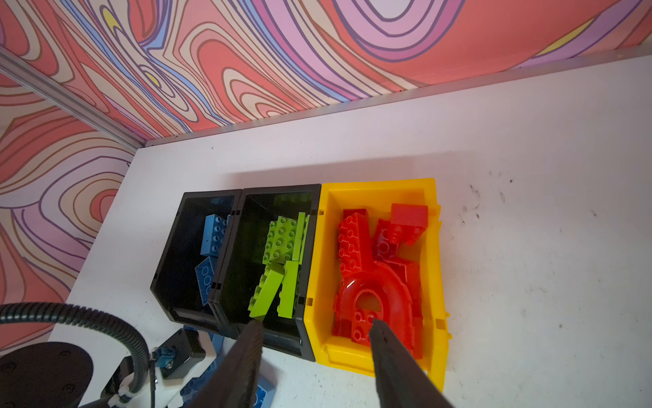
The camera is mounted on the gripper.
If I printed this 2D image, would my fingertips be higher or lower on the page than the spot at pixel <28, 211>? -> Lower
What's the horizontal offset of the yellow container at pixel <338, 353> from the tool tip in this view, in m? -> right: 0.027
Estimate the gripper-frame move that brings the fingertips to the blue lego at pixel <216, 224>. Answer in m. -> left: 0.163, down: 0.120, forward: 0.275
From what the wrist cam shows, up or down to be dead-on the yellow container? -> down
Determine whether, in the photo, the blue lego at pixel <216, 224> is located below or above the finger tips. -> Above
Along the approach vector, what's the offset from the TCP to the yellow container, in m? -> 0.079
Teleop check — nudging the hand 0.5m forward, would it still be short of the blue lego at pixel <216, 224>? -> No
